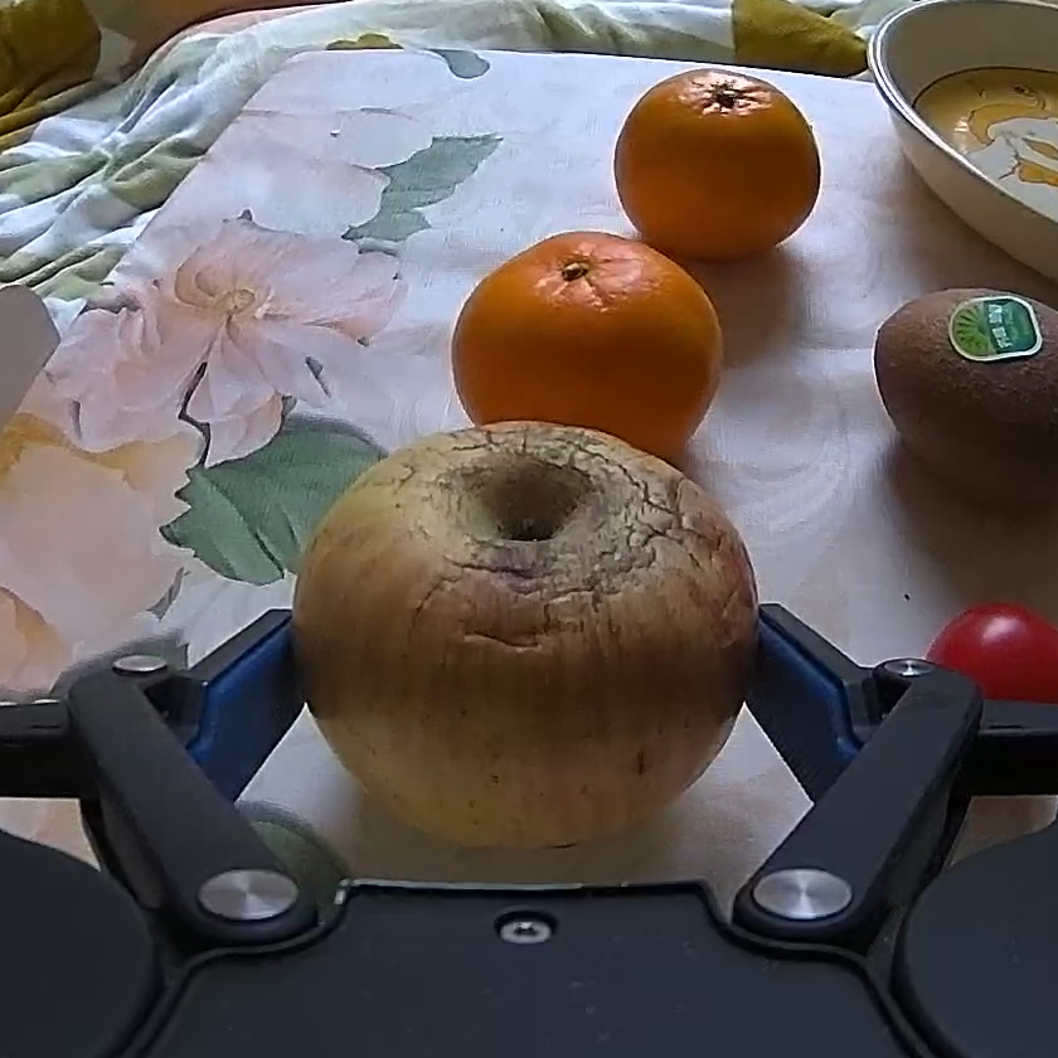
1. If the camera were focused on the kiwi, would switching to the wrinkled yellow-brown apple mean focusing farther away?
No.
2. Is it correct to say that the kiwi sits farther from the camera than the wrinkled yellow-brown apple?
Yes.
3. To find the kiwi in the image after spotting the wrinkled yellow-brown apple, should I look right or left?
Right.
4. In image pixel coordinates, with x growing rightward, does the red tomato at pixel column 1004, row 651 have a larger x value than the wrinkled yellow-brown apple?
Yes.
5. Looking at this photo's reflection in a mirror, which side of the picture is the kiwi on, right or left?
Left.
